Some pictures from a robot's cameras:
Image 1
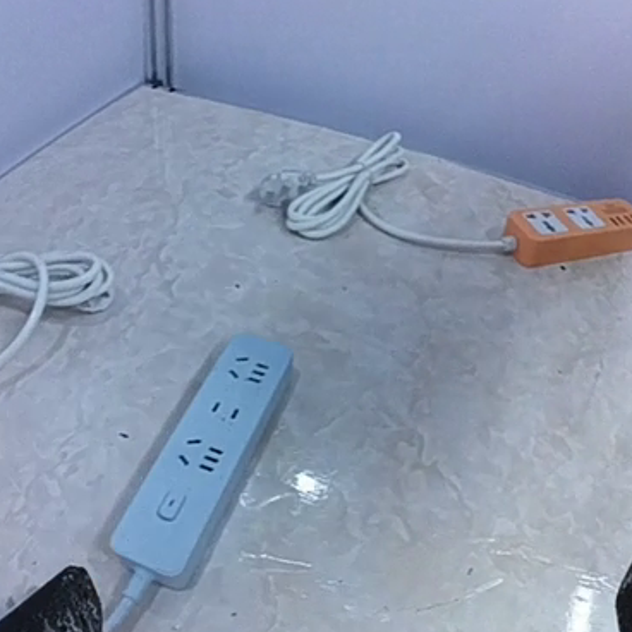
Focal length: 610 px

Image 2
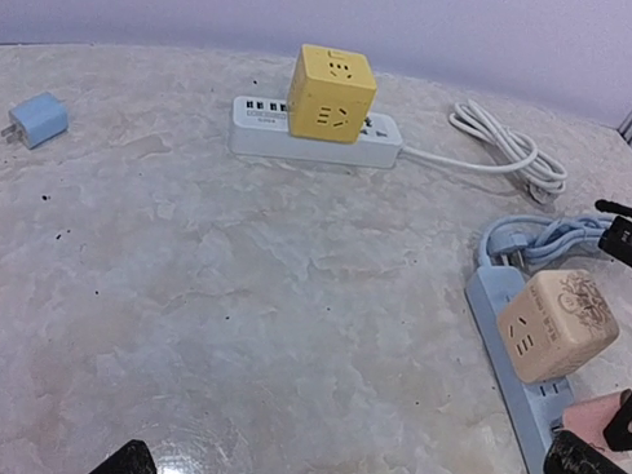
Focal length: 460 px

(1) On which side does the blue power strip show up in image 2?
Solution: Right.
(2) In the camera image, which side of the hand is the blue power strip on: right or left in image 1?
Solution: Left.
